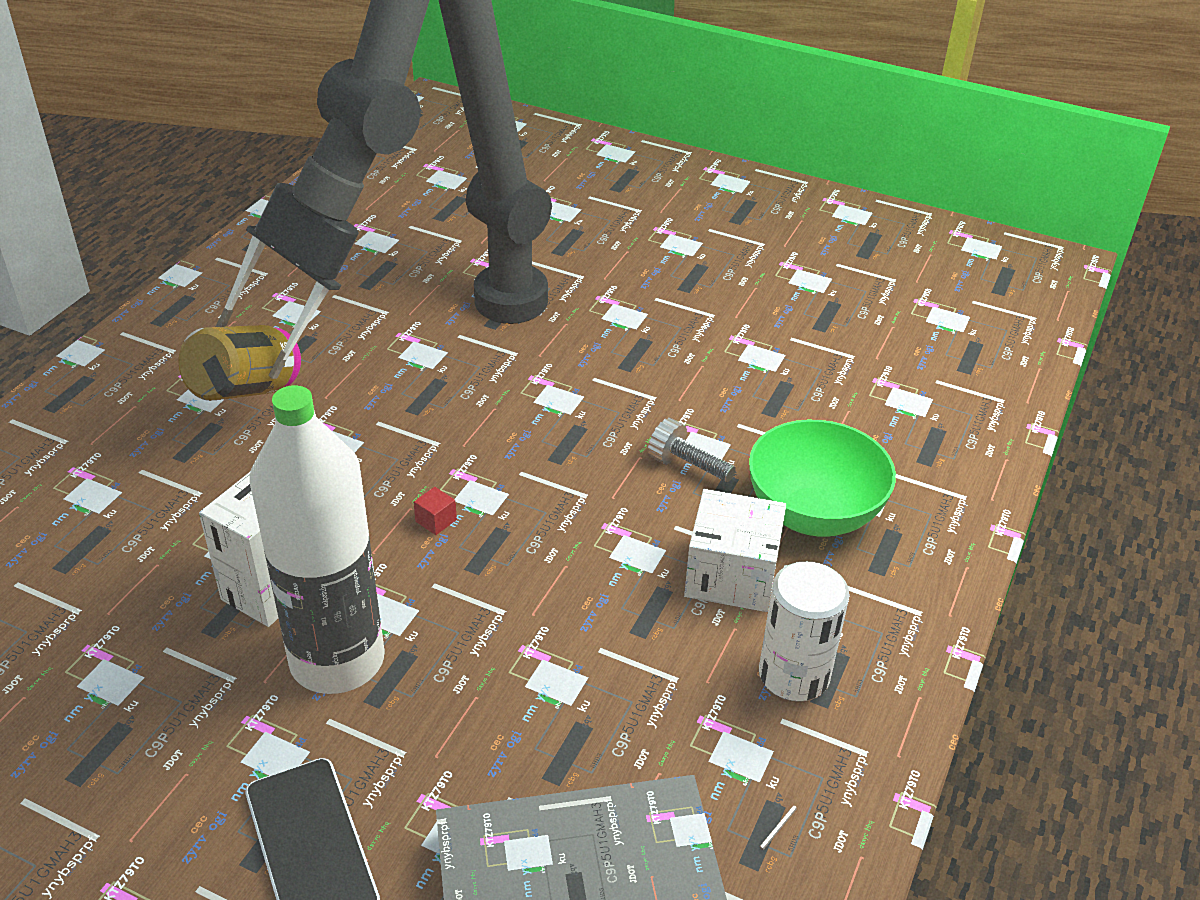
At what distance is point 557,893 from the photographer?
1005 mm

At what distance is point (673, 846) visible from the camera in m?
1.037

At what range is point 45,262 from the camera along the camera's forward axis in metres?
2.845

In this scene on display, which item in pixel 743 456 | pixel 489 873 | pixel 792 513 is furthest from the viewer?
pixel 743 456

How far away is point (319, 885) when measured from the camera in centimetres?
103.1

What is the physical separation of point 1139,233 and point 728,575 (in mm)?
2491

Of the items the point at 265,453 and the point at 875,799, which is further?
the point at 875,799

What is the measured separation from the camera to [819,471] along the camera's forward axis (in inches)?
55.06

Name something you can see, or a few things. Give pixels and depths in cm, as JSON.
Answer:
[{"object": "bottle", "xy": [317, 548], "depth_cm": 105.6}]

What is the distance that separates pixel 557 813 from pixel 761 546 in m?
0.326

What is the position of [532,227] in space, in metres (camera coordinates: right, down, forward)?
(-0.079, -0.261, 1.529)

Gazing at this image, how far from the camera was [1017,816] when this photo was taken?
2.032 meters

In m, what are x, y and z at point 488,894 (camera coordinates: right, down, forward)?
(-0.086, 0.341, 1.003)

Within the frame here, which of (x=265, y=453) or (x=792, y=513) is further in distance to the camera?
(x=792, y=513)

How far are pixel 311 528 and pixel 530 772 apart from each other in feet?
0.940

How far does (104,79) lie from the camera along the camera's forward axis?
3.528 meters

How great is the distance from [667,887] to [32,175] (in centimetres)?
231.4

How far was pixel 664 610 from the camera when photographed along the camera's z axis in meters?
1.263
